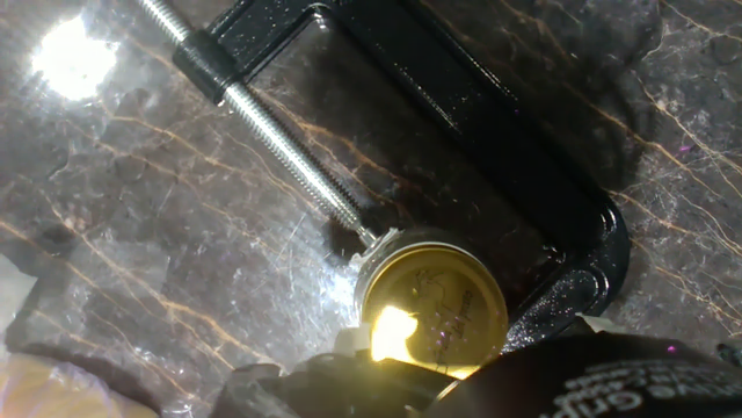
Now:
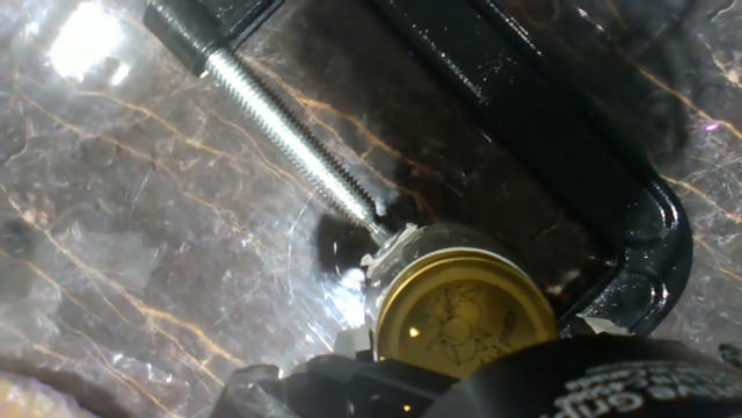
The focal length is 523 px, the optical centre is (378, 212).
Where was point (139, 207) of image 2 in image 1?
[163, 215]
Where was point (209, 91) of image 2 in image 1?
[224, 117]
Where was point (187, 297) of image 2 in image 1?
[203, 292]
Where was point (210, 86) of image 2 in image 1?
[225, 113]
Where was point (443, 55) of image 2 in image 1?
[419, 88]
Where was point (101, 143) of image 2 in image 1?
[132, 160]
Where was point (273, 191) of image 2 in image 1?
[277, 201]
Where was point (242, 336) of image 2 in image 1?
[250, 325]
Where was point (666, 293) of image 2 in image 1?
[607, 286]
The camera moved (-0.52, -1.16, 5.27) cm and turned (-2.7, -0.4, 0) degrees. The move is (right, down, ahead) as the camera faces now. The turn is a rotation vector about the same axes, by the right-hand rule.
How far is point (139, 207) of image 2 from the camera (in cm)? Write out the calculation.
In image 1: (163, 215)
Lens distortion: small
Without the rotation = (163, 215) rotated by (2.7, 0.4, 0) degrees = (167, 190)
Disparity in x = 167 - 139 = 28 px
Pixels from centre = 167 - 378 = -211 px
Depth = (focal length × move right - pixels from centre × move ahead) / disparity = (523 × (-0.52) - (-211) × 5.27) / 28 = (-271.96 - (-1111.97)) / 28 = 840.01 / 28 = 30.0 cm
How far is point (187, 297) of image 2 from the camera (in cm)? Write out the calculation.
In image 1: (203, 292)
Lens distortion: small
Without the rotation = (203, 292) rotated by (2.7, 0.4, 0) degrees = (208, 267)
Disparity in y = 267 - 297 = -30 px
Pixels from centre = 267 - 212 = 55 px
Depth = (focal length × move down - pixels from centre × move ahead) / disparity = (523 × (-1.16) - 55 × 5.27) / (-30) = (-606.68 - 289.85) / (-30) = -896.53 / (-30) = 29.9 cm
